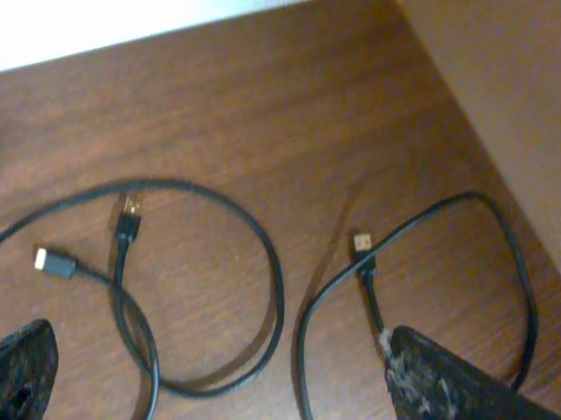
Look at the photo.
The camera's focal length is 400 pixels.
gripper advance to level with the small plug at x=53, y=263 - 16 cm.
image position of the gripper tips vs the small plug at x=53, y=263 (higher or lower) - Lower.
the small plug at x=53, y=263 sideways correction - Left 12 cm.
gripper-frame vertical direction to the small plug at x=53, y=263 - Down.
